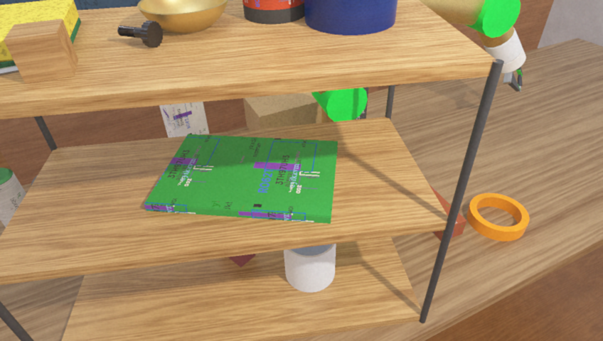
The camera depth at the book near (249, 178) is 51 cm.
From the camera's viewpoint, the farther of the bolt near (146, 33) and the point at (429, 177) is the point at (429, 177).
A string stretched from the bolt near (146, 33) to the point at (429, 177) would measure 64 cm.
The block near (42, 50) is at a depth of 32 cm.
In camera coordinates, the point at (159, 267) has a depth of 66 cm.
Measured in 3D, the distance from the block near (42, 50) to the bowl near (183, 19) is 12 cm.
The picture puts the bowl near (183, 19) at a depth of 38 cm.
